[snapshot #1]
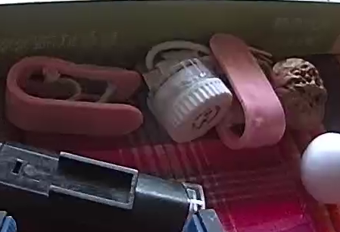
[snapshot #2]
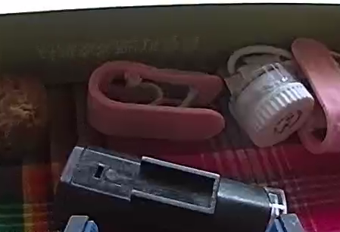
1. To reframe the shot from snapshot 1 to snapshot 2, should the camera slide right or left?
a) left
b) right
a)
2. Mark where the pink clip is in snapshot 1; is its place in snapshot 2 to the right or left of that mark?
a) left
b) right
b)
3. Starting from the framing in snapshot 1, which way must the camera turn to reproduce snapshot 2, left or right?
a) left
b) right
a)
